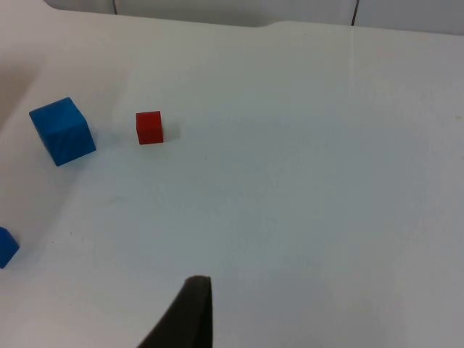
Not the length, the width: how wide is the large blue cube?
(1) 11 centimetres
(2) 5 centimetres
2
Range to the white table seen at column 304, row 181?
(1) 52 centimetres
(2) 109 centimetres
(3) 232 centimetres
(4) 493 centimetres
1
